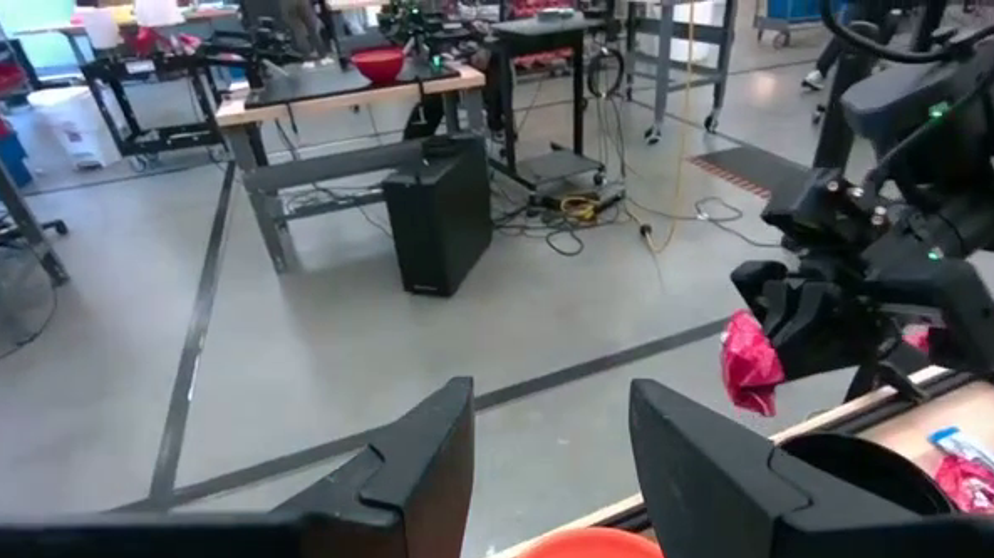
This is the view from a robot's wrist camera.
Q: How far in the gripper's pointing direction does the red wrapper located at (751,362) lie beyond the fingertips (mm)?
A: 205 mm
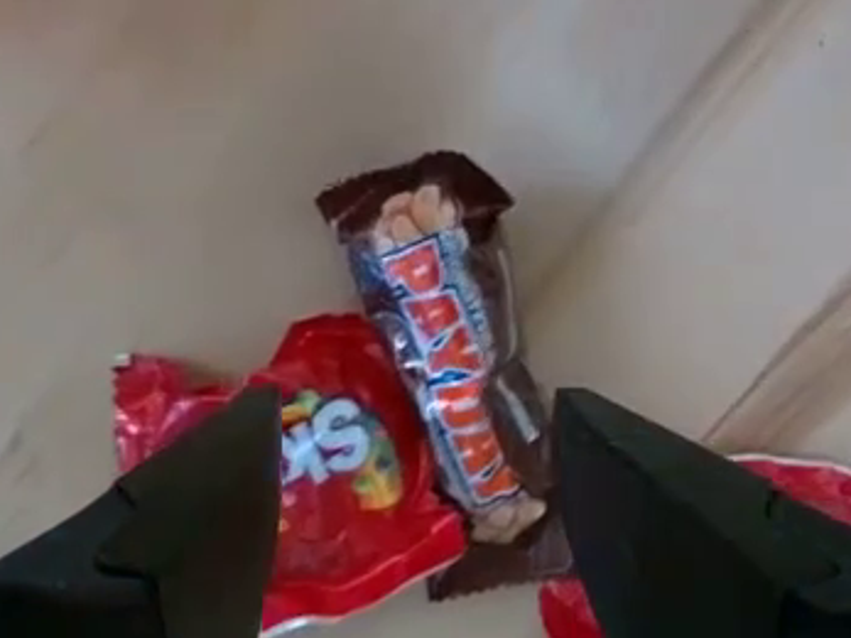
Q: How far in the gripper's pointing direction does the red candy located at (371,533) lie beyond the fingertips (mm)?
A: 41 mm
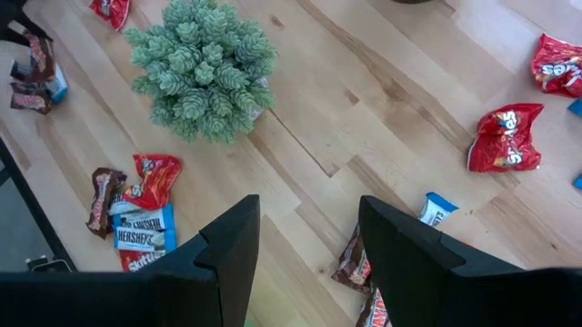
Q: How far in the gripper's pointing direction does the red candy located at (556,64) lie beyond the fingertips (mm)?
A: 205 mm
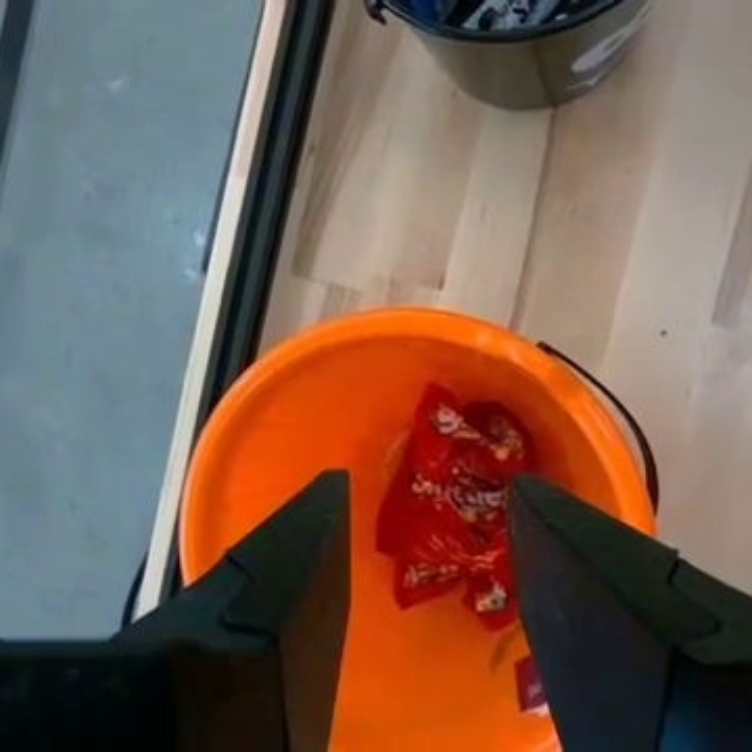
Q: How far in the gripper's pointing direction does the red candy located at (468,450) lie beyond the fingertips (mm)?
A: 191 mm
